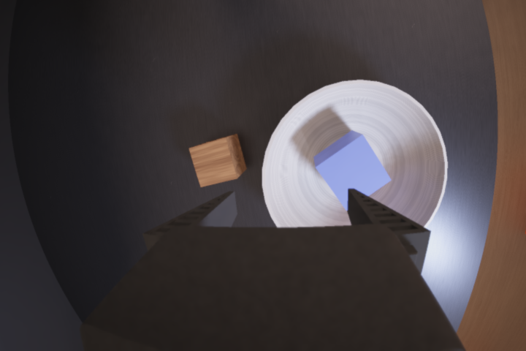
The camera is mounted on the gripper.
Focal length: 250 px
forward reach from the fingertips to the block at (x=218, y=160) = 8.4 cm.
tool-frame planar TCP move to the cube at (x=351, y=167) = Right by 5.0 cm / up by 0.6 cm.
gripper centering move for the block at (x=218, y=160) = Left by 7.6 cm / up by 0.8 cm.
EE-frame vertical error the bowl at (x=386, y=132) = Up by 3.3 cm.
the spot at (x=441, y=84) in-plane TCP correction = Right by 17.2 cm / up by 9.5 cm.
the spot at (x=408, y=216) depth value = 25.2 cm.
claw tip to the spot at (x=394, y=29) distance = 22.9 cm.
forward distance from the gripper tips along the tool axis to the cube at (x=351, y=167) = 6.9 cm.
